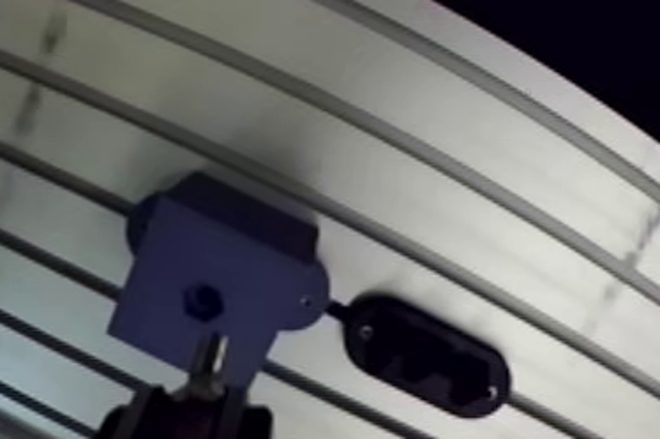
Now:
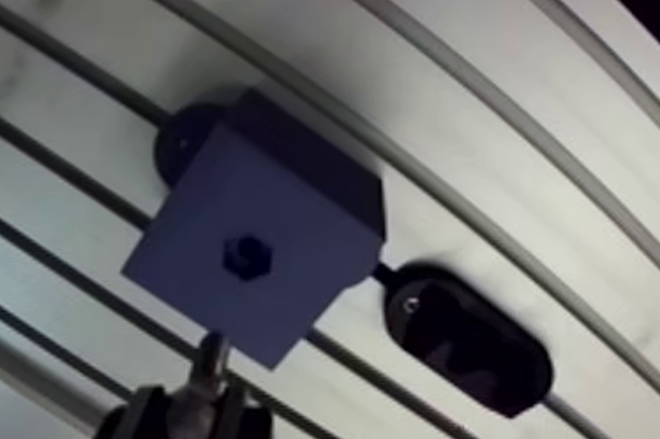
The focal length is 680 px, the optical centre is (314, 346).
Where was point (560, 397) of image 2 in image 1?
[523, 395]
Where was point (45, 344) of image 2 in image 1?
[63, 422]
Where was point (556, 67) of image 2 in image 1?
[446, 100]
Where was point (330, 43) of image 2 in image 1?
[253, 121]
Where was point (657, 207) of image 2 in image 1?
[568, 202]
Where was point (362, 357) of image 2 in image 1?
[336, 389]
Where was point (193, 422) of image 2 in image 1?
moved
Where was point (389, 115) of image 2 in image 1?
[314, 172]
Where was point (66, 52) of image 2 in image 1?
[44, 165]
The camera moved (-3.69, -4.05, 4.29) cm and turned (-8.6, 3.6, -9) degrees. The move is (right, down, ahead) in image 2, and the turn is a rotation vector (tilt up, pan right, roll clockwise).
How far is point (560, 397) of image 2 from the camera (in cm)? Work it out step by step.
Same point in image 1: (523, 395)
Lens distortion: too large to triangulate
Estimated depth ≈ 36.1 cm
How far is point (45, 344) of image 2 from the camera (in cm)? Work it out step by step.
Same point in image 1: (63, 422)
Lens distortion: too large to triangulate
Estimated depth ≈ 37.2 cm
